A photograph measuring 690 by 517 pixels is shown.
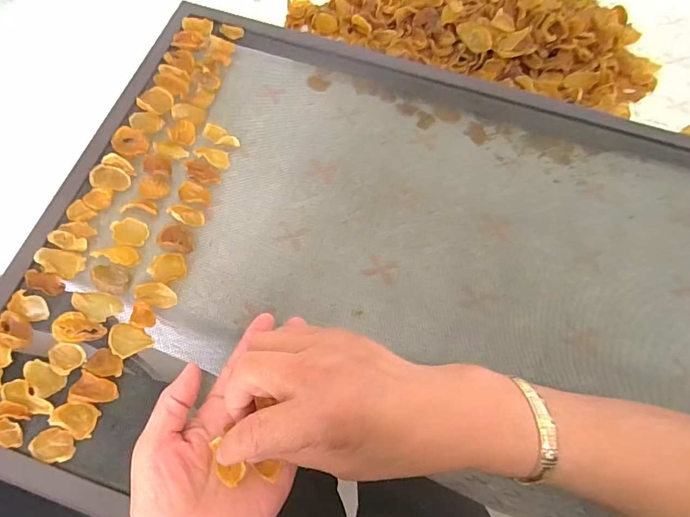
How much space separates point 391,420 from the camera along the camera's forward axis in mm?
216

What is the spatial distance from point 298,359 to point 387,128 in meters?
0.337

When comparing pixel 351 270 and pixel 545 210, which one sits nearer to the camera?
pixel 351 270

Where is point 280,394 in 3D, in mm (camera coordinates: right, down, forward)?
(-34, 71, 221)

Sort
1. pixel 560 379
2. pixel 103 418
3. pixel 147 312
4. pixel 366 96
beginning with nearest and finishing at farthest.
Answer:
pixel 103 418 < pixel 147 312 < pixel 560 379 < pixel 366 96

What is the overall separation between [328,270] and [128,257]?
6.80 inches

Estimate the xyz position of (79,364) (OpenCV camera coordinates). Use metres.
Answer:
(-0.204, 0.081, 0.308)

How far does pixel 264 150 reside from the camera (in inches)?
17.60

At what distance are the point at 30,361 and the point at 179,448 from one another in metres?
0.154

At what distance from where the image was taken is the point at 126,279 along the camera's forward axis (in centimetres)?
34.1

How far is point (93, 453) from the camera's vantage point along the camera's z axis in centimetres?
28.3

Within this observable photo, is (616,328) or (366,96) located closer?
(616,328)

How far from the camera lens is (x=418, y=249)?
16.46 inches

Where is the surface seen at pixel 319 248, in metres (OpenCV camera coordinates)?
(-0.026, -0.008, 0.402)

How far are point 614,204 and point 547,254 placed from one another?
104 millimetres

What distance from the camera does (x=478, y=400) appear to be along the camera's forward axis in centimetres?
24.5

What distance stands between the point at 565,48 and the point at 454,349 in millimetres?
374

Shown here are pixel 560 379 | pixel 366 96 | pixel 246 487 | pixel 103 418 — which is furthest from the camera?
pixel 366 96

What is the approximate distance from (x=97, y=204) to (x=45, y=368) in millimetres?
145

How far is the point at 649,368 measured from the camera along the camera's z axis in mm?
395

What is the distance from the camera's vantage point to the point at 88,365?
1.007 feet

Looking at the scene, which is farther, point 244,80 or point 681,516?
point 244,80

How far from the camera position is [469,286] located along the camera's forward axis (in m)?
0.407
